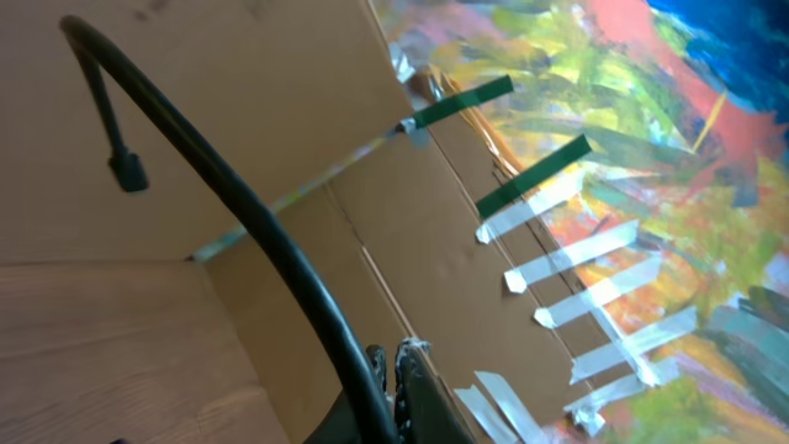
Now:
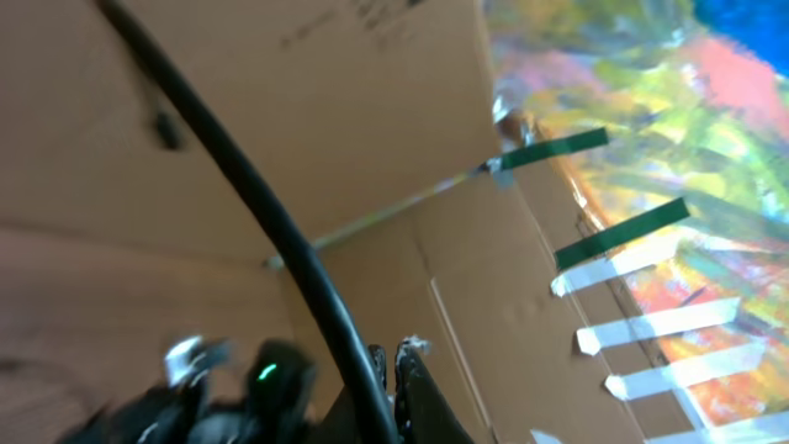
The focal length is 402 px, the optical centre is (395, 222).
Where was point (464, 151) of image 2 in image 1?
[374, 114]
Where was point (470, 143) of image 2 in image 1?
[378, 106]
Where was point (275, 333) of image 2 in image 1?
[215, 328]
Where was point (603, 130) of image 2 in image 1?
[507, 77]
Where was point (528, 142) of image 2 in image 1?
[438, 98]
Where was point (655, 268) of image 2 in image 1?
[566, 203]
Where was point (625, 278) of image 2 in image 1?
[542, 217]
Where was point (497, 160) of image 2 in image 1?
[411, 120]
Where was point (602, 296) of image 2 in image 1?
[523, 237]
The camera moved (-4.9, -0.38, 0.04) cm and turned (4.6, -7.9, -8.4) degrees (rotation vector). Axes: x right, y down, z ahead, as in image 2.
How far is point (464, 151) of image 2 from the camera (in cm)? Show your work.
Match in image 1: (374, 114)
Lens distortion: small
Without the rotation = (374, 114) rotated by (-4.6, 7.9, 8.4) degrees = (443, 150)
Disparity in x = 443 - 464 = -21 px
Pixels from centre = 443 - 395 = 48 px
Depth = (focal length × move right - pixels from centre × move ahead) / disparity = (402 × (-4.9) - 48 × 0.04) / (-21) = (-1969.8 - 1.92) / (-21) = -1971.72 / (-21) = 93.9 cm
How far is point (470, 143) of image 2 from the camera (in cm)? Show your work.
Match in image 1: (378, 106)
Lens distortion: small
Without the rotation = (378, 106) rotated by (-4.6, 7.9, 8.4) degrees = (448, 142)
Disparity in x = 448 - 470 = -22 px
Pixels from centre = 448 - 395 = 53 px
Depth = (focal length × move right - pixels from centre × move ahead) / disparity = (402 × (-4.9) - 53 × 0.04) / (-22) = (-1969.8 - 2.12) / (-22) = -1971.92 / (-22) = 89.6 cm
